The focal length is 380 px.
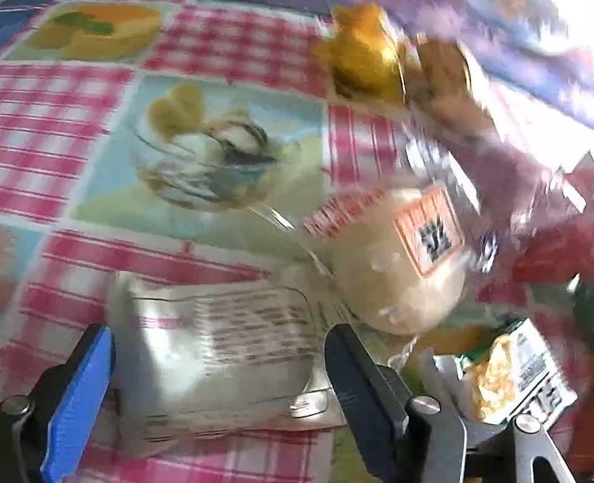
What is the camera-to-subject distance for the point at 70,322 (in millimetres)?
124

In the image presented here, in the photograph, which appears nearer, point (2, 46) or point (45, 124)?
point (45, 124)

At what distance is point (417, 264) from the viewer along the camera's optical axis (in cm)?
13.1

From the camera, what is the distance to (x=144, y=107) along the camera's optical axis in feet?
0.64

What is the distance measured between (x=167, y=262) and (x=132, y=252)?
16mm

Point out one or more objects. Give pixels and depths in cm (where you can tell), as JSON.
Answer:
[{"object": "checked counter", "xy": [21, 130], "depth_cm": 16.6}, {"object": "silver snack packet", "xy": [219, 352], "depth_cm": 11.1}, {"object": "clear-wrapped bun", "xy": [404, 272]}]

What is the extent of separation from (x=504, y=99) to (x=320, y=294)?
0.32 m

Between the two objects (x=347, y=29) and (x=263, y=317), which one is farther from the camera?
(x=347, y=29)

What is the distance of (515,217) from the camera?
14.7 centimetres

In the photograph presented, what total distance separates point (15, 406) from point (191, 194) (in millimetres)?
126

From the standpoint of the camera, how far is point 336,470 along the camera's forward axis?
12.1 centimetres

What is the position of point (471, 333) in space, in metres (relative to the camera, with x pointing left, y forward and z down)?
(-0.086, 0.167, 0.044)

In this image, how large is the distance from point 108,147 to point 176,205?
0.05m

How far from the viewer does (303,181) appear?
0.19 m

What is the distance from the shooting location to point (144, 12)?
0.859 feet

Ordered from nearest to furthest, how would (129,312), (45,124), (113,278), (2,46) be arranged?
(129,312) → (113,278) → (45,124) → (2,46)

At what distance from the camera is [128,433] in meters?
0.10

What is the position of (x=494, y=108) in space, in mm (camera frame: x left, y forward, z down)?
(-143, 229, -89)
